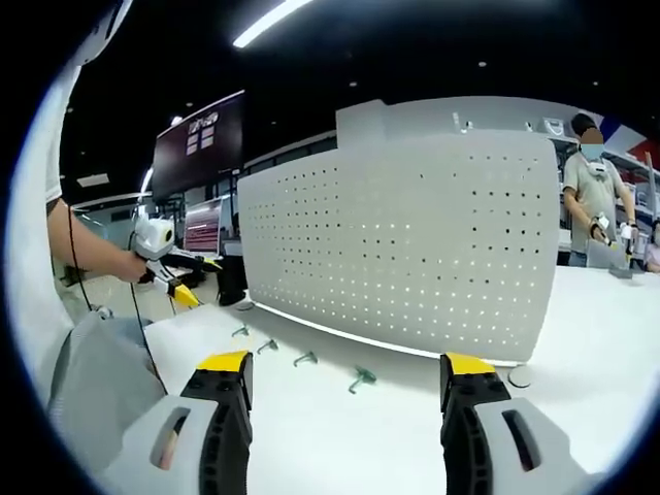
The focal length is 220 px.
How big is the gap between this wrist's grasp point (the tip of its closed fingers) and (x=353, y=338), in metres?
0.32

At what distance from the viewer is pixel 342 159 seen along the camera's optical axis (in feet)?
1.18

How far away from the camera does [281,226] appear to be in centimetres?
47.9

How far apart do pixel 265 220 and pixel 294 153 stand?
13.210 feet

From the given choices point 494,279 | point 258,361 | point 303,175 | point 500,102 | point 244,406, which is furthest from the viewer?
point 500,102

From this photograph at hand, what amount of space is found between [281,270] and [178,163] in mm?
732

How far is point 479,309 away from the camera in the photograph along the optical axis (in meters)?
0.28

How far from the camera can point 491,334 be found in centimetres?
27.6

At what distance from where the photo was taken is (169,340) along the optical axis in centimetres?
37.8

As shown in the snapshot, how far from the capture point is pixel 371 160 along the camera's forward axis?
33.3cm

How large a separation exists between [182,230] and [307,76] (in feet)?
11.55

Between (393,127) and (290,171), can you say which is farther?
(393,127)

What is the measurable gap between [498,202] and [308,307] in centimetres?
42.6

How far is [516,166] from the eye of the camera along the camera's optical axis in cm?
21.4

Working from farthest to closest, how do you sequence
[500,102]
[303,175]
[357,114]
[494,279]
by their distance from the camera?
[357,114], [500,102], [303,175], [494,279]

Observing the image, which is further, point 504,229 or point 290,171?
point 290,171

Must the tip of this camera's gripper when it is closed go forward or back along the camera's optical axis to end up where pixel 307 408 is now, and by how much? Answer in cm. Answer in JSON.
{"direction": "forward", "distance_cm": 12.0}

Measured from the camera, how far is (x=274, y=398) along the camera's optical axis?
0.865ft

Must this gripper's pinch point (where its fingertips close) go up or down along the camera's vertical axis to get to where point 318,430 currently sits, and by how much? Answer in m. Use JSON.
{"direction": "down", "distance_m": 0.169}

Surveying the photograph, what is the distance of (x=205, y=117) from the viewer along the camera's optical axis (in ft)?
2.07

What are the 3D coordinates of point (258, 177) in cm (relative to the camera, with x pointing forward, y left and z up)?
(49.5, 20.9, 19.0)

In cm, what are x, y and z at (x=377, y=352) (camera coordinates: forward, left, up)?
(37.6, -6.8, -18.5)

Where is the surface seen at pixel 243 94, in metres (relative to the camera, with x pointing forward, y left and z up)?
(0.598, 0.369, 0.601)

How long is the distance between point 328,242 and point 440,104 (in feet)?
9.60

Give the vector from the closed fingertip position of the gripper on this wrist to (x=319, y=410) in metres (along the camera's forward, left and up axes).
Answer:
(0.116, 0.042, -0.162)

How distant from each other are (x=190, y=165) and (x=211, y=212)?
23.2 cm

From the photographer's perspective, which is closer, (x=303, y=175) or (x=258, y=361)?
(x=258, y=361)
